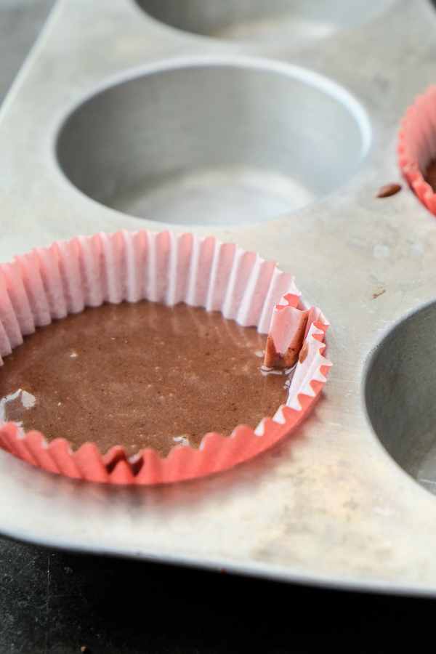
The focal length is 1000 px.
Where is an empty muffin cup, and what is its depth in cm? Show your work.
Pixel: (214, 142)
Opposite edges: (57, 151), (368, 131)
Size in the image = sqrt((368 - 57)^2 + (151 - 131)^2) = 312 px
Physical size: about 7.0 cm
Depth = focal length * physical size / size in the image = 1000 * 7.0 / 312 = 22.4 cm
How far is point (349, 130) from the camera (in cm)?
21.1
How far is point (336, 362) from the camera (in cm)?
16.1
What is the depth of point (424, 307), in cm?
17.0
